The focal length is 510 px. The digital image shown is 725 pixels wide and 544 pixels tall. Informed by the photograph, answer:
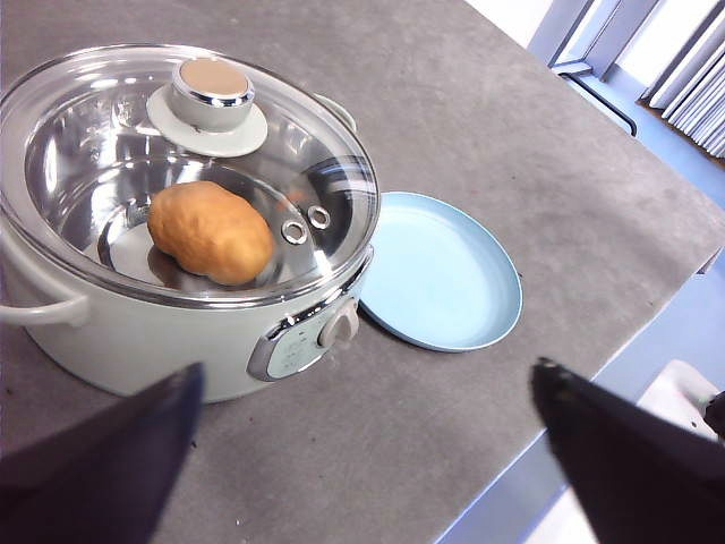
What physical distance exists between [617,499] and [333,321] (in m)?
0.25

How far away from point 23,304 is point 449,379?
1.071 feet

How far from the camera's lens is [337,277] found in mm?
320

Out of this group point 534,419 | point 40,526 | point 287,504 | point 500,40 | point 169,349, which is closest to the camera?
point 40,526

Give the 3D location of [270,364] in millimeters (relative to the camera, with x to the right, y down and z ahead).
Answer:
(-64, 58, 325)

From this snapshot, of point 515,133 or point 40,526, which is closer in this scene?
point 40,526

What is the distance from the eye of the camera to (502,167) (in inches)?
28.53

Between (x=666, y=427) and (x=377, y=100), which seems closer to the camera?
(x=666, y=427)

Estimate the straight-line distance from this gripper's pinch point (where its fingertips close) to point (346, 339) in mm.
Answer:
230

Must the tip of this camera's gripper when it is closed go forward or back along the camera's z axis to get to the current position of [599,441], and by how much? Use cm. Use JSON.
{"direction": "back", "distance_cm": 2.9}

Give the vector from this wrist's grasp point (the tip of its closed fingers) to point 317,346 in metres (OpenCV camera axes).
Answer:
(-0.037, 0.024, 0.222)

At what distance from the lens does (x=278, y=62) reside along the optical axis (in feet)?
2.30

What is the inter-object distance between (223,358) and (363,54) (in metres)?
0.63

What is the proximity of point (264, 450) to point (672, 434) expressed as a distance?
0.32 meters

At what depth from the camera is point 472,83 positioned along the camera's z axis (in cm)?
86.2

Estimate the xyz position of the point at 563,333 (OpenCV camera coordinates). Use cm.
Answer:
(20.5, 6.5, 54.8)

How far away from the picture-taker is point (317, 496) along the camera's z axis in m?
0.36

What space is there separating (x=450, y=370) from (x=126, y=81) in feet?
1.15

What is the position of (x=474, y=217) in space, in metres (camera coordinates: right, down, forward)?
(0.126, -0.068, 0.630)

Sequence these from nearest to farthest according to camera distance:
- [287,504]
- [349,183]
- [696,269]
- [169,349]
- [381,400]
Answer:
[169,349]
[287,504]
[349,183]
[381,400]
[696,269]

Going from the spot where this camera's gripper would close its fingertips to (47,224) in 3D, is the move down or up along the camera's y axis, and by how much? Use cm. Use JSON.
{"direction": "up", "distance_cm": 5.2}

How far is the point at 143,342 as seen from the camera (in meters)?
0.29

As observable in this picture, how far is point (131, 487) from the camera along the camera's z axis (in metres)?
0.10

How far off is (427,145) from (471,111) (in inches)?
5.96

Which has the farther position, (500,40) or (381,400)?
(500,40)

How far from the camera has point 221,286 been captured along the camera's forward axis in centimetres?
36.4

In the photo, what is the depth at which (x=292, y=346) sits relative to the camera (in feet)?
1.07
